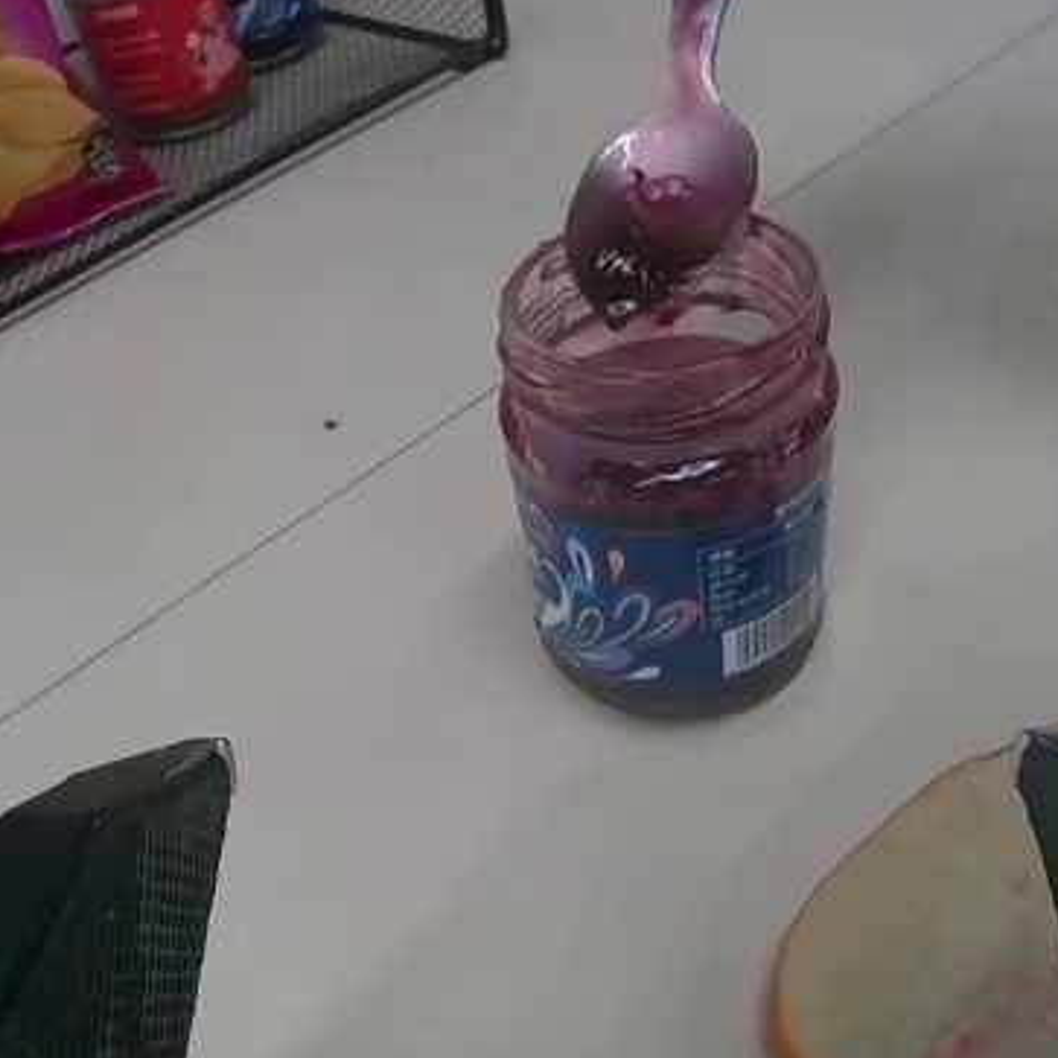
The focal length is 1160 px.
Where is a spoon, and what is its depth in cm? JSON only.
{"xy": [665, 144], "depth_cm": 17.1}
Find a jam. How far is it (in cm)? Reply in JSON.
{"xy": [671, 473], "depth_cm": 17.5}
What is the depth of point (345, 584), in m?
0.262
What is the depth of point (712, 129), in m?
0.171
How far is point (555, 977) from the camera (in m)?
0.190
